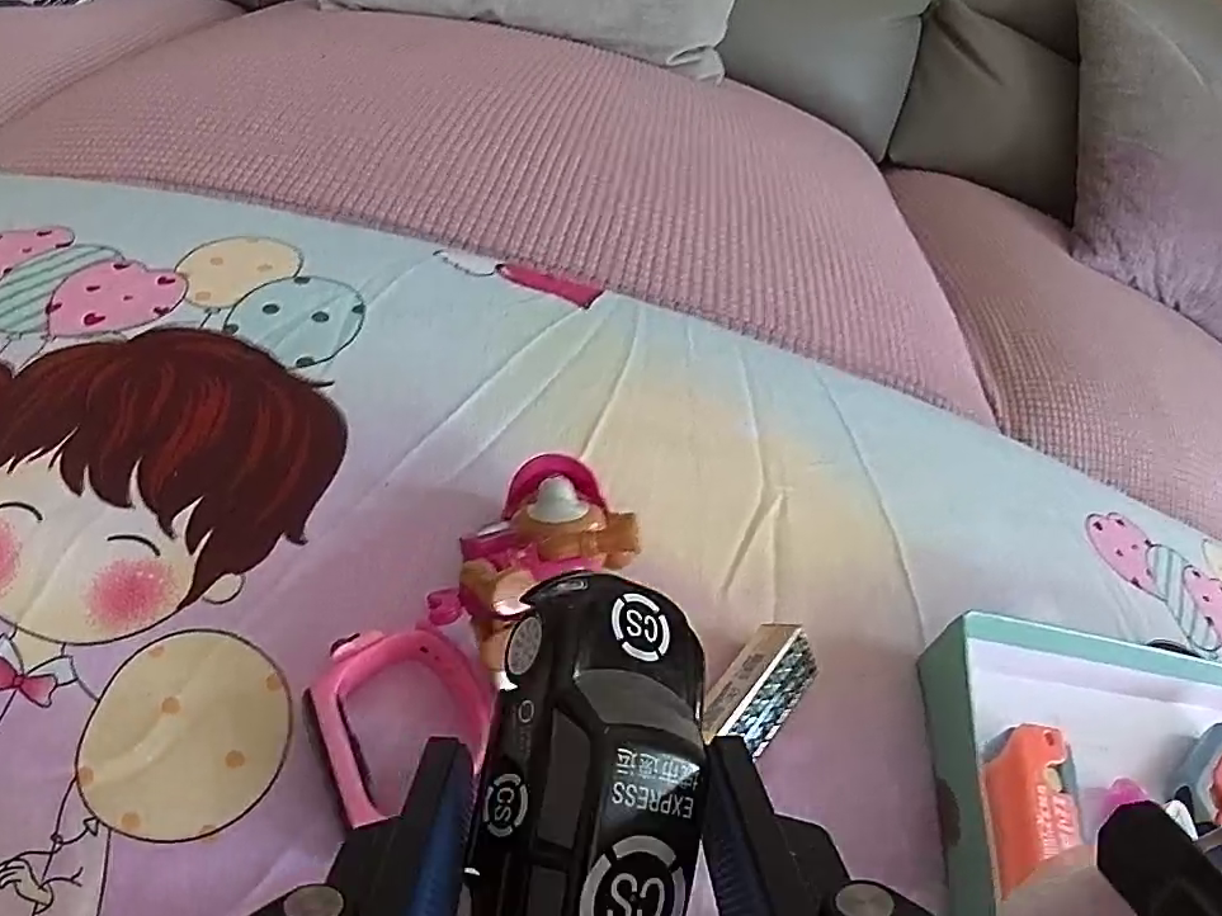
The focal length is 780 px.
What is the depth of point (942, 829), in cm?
22.9
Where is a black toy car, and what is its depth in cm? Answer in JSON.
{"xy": [589, 818], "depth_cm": 10.2}
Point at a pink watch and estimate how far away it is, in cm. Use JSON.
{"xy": [380, 723], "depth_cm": 21.1}
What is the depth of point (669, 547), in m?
0.274
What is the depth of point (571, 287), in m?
0.370
